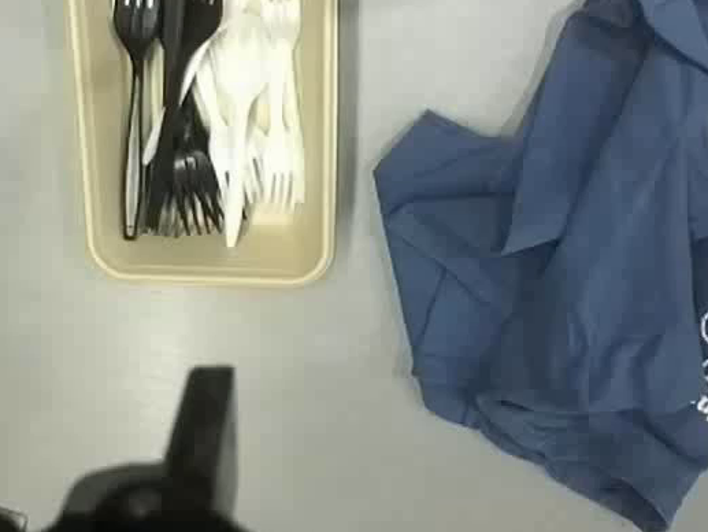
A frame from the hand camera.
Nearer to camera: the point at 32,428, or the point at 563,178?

The point at 563,178.

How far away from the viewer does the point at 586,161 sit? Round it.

About 61 cm.

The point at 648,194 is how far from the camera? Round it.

About 59 cm.

